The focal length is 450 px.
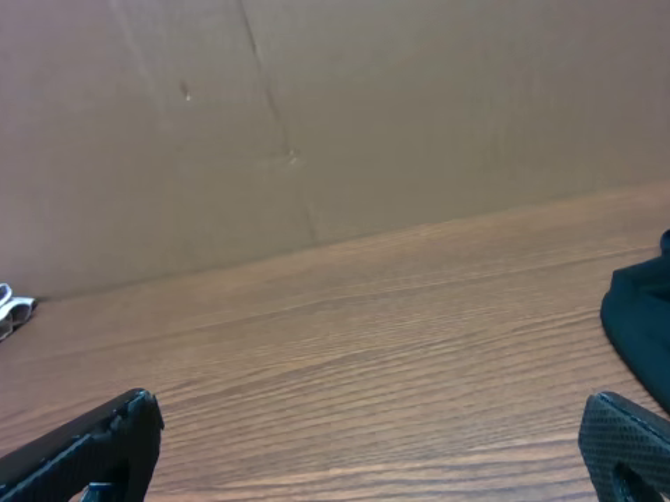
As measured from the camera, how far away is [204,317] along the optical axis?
553 mm

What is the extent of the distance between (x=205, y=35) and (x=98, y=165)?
23.1cm

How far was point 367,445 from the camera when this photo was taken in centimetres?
31.7

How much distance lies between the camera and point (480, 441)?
29.3 cm

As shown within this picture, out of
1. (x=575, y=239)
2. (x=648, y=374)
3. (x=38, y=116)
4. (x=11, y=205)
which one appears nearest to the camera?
(x=648, y=374)

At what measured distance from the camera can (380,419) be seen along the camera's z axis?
0.335 meters

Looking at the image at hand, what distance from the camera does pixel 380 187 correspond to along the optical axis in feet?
1.997

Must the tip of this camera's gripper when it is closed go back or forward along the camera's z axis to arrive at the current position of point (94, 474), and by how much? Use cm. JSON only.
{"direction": "back", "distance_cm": 1.7}

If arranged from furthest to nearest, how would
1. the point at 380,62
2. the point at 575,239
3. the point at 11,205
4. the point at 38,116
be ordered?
the point at 11,205 → the point at 38,116 → the point at 380,62 → the point at 575,239

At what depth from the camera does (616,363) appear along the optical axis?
0.317 metres

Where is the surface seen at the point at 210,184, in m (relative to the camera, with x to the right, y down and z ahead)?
(-0.167, -0.090, 0.628)

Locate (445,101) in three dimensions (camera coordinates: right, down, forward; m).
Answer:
(0.138, -0.186, 0.551)

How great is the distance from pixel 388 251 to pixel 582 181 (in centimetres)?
27.8

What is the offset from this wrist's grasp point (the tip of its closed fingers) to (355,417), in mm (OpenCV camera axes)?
(9, 92, 249)

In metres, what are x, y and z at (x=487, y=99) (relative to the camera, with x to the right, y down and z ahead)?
(0.190, -0.188, 0.546)

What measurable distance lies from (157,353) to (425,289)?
0.300 meters

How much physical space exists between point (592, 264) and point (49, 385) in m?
0.583

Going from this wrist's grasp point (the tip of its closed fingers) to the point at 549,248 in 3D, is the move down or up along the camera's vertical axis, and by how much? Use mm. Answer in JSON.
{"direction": "up", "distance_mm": 37}

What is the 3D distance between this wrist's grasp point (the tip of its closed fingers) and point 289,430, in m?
0.279

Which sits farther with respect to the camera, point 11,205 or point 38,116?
point 11,205

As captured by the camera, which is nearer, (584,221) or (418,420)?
(418,420)

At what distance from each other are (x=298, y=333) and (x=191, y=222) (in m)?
0.279

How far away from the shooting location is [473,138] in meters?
0.568

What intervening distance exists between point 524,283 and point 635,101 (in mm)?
302

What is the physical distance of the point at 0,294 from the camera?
676 mm

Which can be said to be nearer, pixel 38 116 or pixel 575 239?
pixel 575 239

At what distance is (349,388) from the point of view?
0.374 meters
